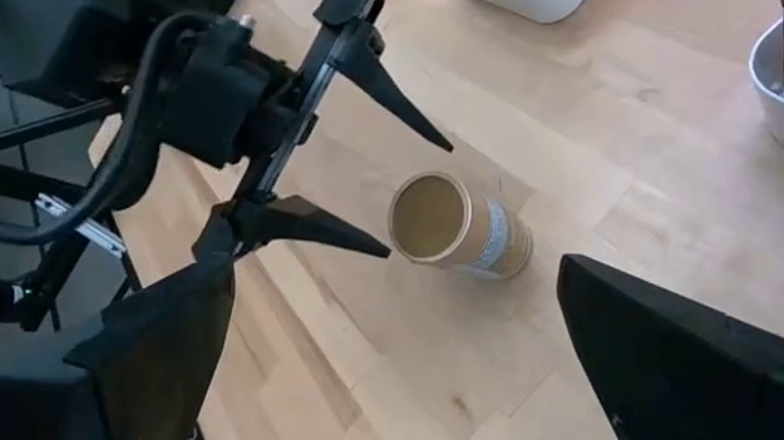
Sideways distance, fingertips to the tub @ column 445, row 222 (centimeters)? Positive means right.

4.6

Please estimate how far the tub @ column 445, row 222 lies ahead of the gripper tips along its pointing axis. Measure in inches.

6.7

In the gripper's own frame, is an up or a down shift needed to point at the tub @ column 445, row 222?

down

